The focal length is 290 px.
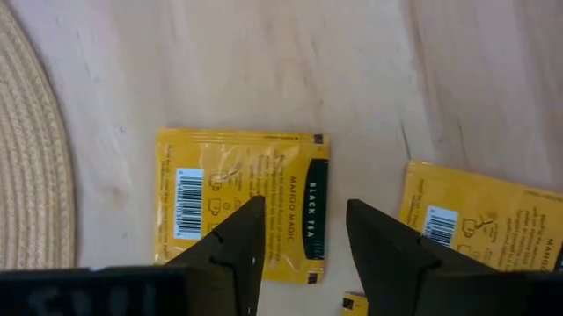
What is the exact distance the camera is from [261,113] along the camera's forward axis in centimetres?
12.5

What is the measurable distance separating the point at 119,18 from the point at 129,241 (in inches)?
4.01

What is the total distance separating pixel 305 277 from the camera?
0.398 feet

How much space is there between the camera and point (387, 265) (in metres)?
0.074

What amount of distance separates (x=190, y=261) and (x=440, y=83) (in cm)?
11.8

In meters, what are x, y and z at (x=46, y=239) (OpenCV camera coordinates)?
(-0.110, 0.037, 0.131)

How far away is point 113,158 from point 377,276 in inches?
4.76

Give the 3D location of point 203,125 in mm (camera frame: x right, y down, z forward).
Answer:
(-36, -16, 127)

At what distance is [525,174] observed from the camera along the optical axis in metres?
0.119

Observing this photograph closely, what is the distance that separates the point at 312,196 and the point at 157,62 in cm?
9.1

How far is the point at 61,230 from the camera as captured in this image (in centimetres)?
13.0

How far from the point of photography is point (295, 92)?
4.89 inches

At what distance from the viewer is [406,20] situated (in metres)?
0.120

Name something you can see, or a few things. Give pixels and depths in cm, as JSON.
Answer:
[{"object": "yellow black-tea sachet", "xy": [237, 197], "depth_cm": 12.2}, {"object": "woven mat", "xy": [32, 158], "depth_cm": 13.0}]

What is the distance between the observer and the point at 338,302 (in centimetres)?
12.5
